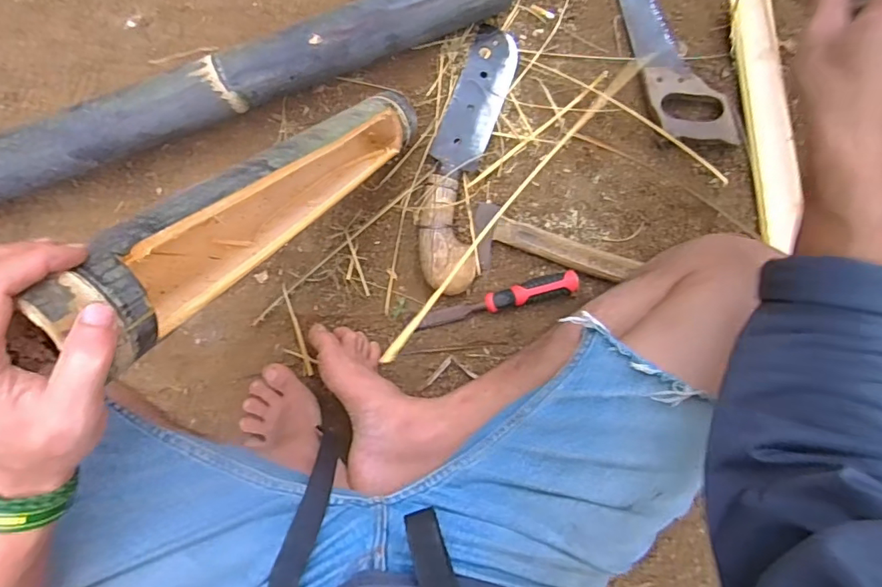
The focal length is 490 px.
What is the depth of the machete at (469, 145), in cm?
67.3
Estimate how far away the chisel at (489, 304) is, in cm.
66.4
